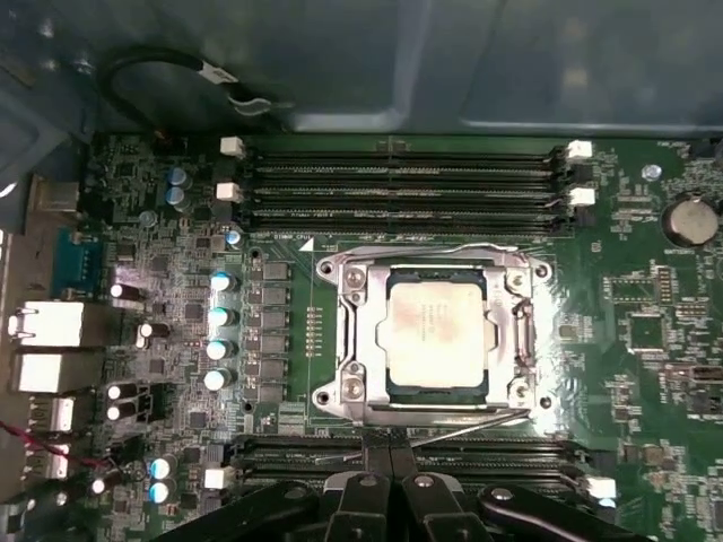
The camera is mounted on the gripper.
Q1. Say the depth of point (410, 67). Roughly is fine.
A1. 16 centimetres

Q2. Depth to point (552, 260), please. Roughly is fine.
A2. 20 centimetres

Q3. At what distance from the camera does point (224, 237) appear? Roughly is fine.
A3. 20 centimetres

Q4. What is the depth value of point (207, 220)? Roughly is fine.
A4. 20 centimetres

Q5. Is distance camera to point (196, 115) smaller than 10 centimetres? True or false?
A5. False

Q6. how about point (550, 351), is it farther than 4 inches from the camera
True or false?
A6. True

